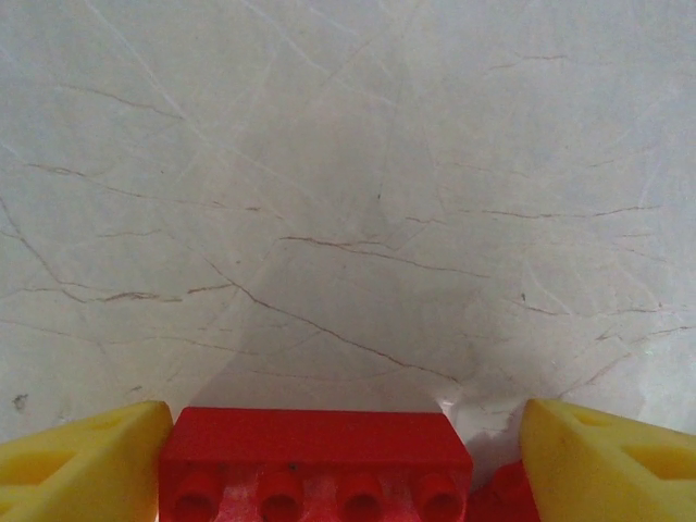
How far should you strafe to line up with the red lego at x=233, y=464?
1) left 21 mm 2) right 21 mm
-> 1
